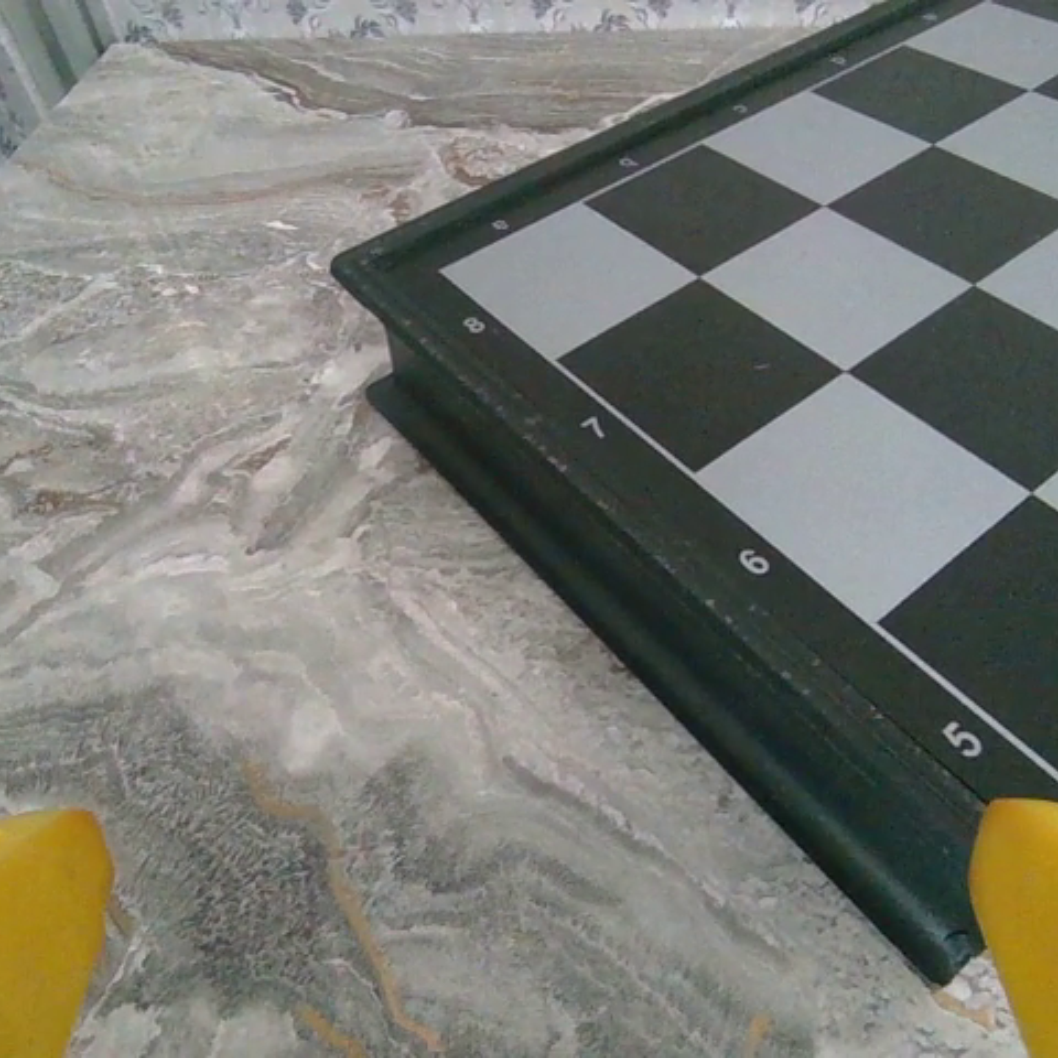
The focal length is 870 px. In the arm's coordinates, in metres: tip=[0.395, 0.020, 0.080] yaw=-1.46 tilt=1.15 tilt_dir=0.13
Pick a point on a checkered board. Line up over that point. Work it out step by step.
Checkered board: at (851, 329)
Going straight down, the gripper lands at: (553, 993)
Error right in the image ≈ 0.063 m
Error up in the image ≈ 0.110 m
Image right, in the arm's axes = (cos(yaw), sin(yaw)) = (cos(-1.46), sin(-1.46)) = (0.111, -0.994)
Image up, in the arm's axes = (-sin(yaw), cos(yaw)) = (0.994, 0.111)
Move = error right · image right + error up · image up = 0.063 · (0.111, -0.994) + 0.110 · (0.994, 0.111) = (0.116, -0.050) m
Target = tip + move = (0.395, 0.020) + (0.116, -0.050) = (0.511, -0.030) m
Length of the move = √(0.116² + (-0.050)²) = 0.126 m
Lined up before the move (within 0.02 m)? 0.126 ≥ 0.02, so no
